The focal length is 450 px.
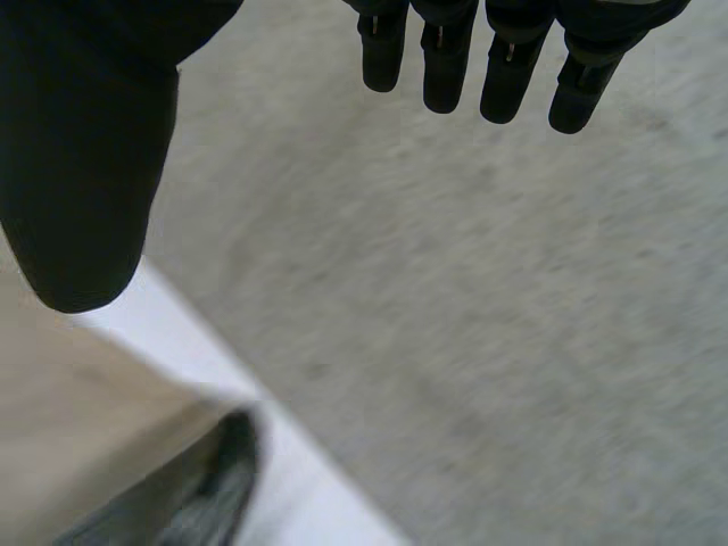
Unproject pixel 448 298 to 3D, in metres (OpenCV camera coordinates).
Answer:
(0.109, 0.036, 0.552)

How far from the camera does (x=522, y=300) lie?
20.95 inches

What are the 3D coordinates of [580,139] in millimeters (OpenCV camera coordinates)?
(260, -153, 525)

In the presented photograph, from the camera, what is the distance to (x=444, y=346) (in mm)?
551

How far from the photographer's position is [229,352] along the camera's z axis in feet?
2.014

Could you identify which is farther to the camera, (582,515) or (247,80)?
(247,80)

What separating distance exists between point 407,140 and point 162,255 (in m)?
0.383

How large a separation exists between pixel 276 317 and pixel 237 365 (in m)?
0.084

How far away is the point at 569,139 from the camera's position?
1.731 feet

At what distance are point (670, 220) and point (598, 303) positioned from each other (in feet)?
0.397

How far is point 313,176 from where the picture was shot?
599mm

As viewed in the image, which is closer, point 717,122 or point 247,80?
point 717,122

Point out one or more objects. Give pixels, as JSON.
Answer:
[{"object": "waistband", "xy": [195, 490]}]

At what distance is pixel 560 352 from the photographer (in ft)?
1.706

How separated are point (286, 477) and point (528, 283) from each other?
1.150 feet

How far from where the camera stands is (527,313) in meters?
0.530

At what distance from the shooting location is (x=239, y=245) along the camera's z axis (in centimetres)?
61.9

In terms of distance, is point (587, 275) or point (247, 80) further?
point (247, 80)
